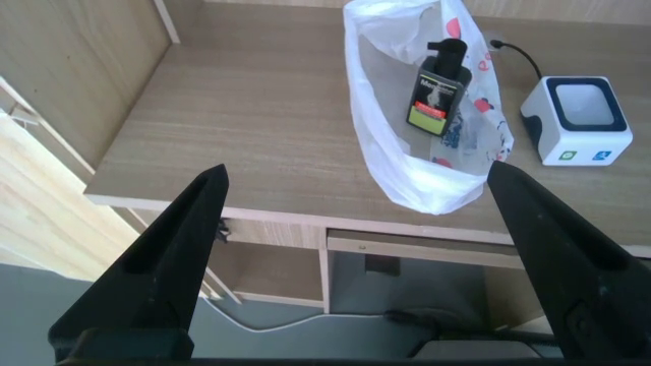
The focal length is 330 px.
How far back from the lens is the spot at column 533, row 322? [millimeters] 811 millimeters
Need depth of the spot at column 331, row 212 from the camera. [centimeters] 41.0 centimeters
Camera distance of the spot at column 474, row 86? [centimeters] 47.1 centimeters
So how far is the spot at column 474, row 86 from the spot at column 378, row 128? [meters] 0.201 meters
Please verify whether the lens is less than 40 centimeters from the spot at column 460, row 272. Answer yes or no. No
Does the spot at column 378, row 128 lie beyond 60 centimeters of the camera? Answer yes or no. No
